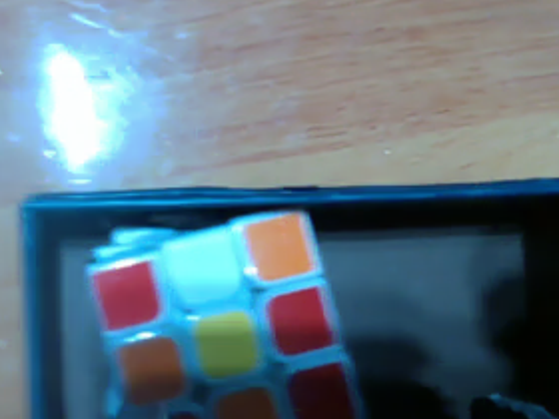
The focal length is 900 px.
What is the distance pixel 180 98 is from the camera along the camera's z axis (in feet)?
0.91

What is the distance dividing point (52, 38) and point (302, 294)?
115 millimetres

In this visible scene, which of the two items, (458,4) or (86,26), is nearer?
(86,26)

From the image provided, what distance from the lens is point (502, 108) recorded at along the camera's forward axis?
297 mm

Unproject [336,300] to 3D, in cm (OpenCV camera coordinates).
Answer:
(1.7, 2.8, 28.3)

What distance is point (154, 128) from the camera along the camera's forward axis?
0.904 feet

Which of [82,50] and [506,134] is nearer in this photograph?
[82,50]

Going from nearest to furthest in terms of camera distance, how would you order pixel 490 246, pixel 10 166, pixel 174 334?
pixel 174 334 → pixel 10 166 → pixel 490 246

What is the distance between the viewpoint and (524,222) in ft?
0.94

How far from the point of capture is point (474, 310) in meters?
0.29

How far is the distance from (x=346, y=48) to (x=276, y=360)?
0.368 feet

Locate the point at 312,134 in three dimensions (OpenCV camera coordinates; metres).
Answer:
(0.010, -0.023, 0.285)

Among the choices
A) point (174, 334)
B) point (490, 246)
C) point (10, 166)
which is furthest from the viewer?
point (490, 246)

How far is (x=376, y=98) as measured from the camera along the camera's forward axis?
11.38 inches

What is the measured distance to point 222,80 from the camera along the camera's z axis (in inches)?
11.02

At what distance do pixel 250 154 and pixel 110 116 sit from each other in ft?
0.15

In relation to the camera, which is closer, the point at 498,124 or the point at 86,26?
the point at 86,26

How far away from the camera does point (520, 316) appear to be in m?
0.29

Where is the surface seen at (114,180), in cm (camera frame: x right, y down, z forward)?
(-5.0, -0.9, 27.4)

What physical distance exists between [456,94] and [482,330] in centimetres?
7.4

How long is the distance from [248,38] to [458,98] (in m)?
0.07

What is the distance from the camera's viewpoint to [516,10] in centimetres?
29.8

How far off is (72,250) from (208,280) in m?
0.07
